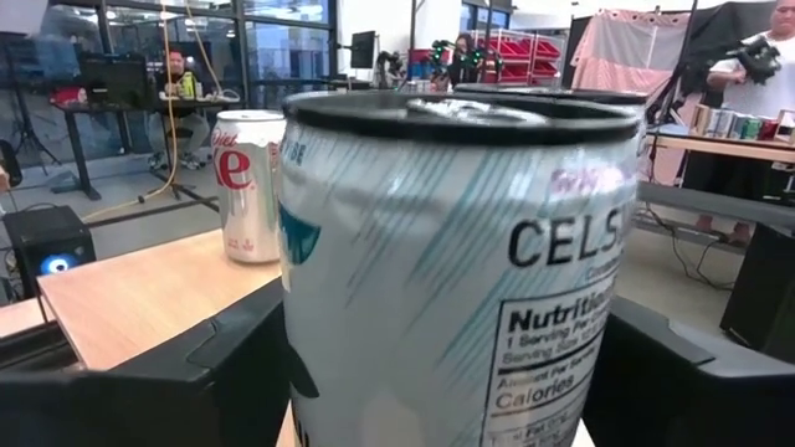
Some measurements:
**Question:** If the camera moved only as far as the red-lettered can at (250, 129) is away, would it still fall short of the silver can at (456, 199)?
**Answer:** no

**Question:** Which way, right or left in the camera's view, would the silver can at (456, 199) move if kicked on the side turned toward the red-lettered can at (250, 129)?
**Answer:** right

**Question:** Seen from in front of a backlit sign showing this photo, does the red-lettered can at (250, 129) appear to the left or right of the silver can at (456, 199)?
**Answer:** left

**Question:** If you crop this photo from the bottom edge upward, is the red-lettered can at (250, 129) the last of the two to be cut away, compared with the silver can at (456, 199)?
**Answer:** yes

**Question:** Towing the silver can at (456, 199) and the red-lettered can at (250, 129) away from the lens together, is the silver can at (456, 199) the trailing one?
**Answer:** yes

**Question:** In pixel coordinates where y counts downward from the top row, which of the red-lettered can at (250, 129) or the silver can at (456, 199) has the larger y value?
**Answer:** the silver can

